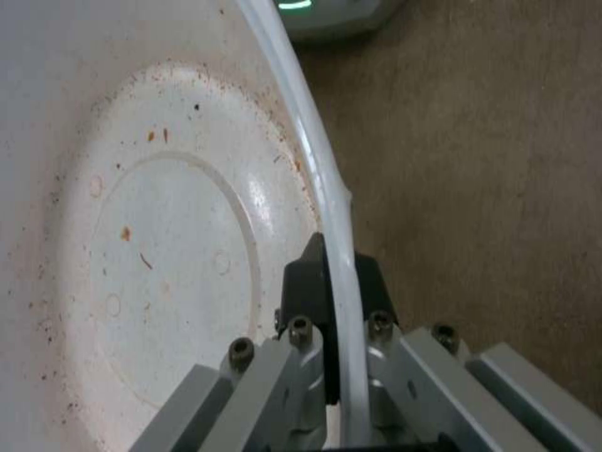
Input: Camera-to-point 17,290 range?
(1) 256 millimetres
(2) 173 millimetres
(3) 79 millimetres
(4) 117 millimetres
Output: 2
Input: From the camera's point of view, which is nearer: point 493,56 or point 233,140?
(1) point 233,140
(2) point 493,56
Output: 1
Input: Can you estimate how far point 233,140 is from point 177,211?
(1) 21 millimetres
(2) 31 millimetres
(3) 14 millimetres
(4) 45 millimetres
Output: 4
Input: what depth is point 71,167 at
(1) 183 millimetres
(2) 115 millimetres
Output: 1
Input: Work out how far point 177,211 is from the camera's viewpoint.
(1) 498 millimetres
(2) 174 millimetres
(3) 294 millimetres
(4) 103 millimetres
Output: 2
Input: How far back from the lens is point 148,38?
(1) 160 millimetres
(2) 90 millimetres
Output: 1
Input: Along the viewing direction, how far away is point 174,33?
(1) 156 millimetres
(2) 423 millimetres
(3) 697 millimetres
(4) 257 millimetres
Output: 1
